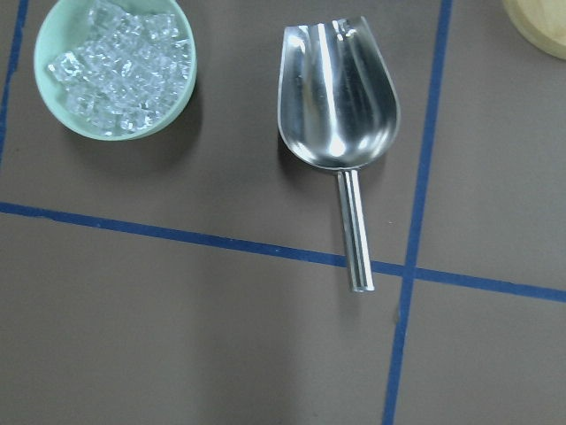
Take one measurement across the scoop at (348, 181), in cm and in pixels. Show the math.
Physical size ≈ 23.3 cm
Edge pixels: (324, 23), (365, 292)
Size in the image = sqrt((365 - 324)^2 + (292 - 23)^2) = 272 px
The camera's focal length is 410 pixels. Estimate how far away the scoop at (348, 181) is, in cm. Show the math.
Distance from the camera = focal length * physical size / size in the image = 410 * 23.3 / 272 = 35.1 cm
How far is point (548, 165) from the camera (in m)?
0.357
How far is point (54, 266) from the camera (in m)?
0.388
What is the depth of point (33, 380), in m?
0.386
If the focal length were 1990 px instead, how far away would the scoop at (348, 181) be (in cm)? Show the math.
Distance from the camera = focal length * physical size / size in the image = 1990 * 23.3 / 272 = 170.5 cm
